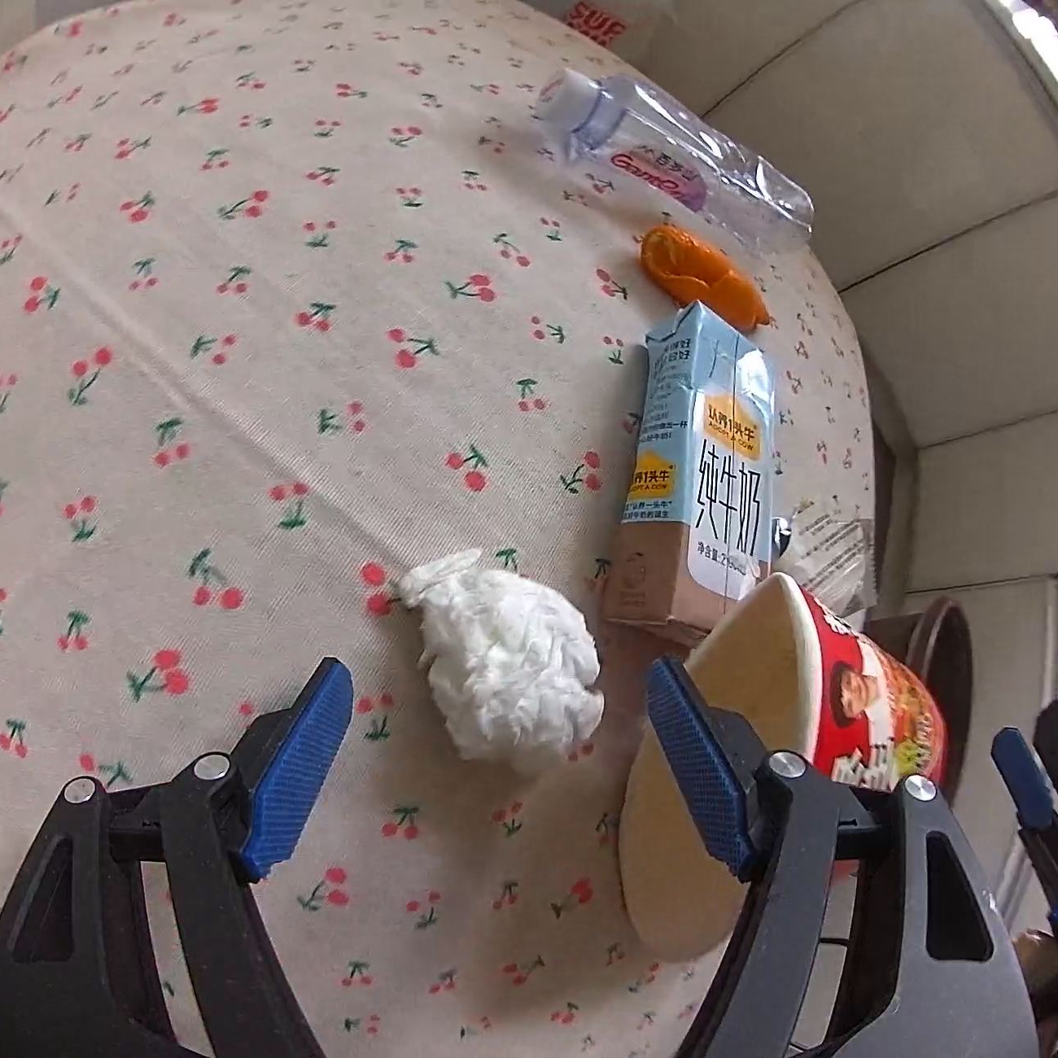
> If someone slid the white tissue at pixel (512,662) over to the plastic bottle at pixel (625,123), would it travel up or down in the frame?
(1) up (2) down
(1)
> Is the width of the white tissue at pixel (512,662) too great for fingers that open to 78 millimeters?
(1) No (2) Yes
(1)
